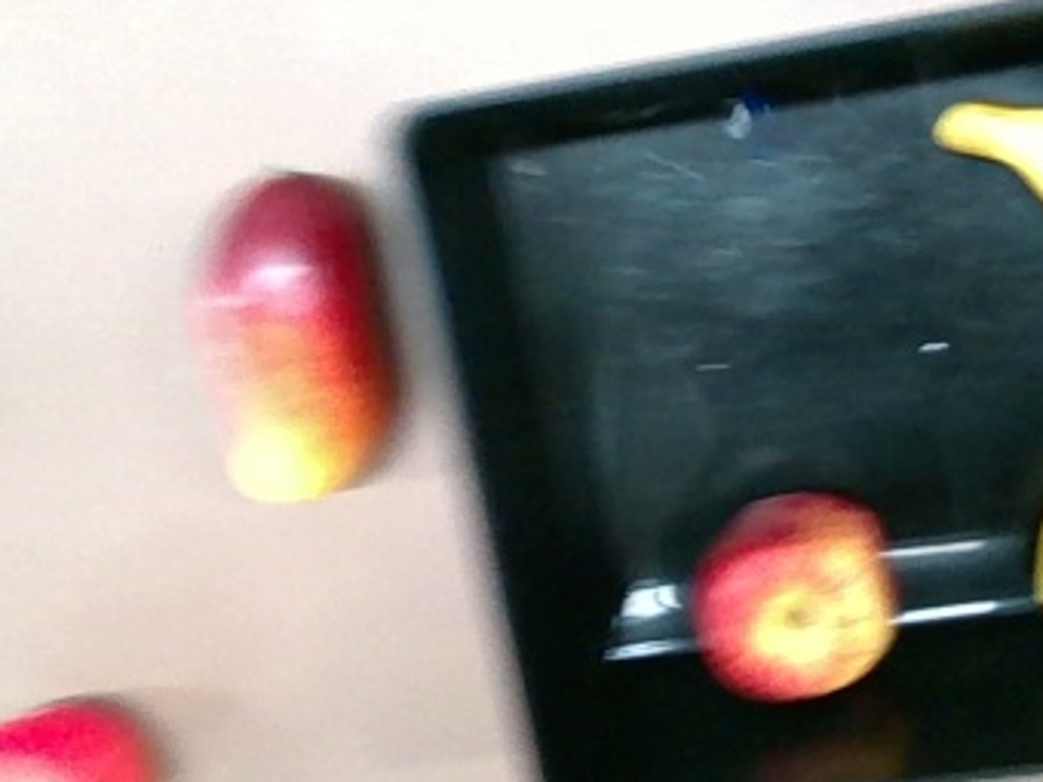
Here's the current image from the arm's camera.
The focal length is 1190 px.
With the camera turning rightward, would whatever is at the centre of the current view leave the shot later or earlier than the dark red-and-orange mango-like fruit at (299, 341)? later
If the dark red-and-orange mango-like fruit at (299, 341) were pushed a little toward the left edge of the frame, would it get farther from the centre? yes
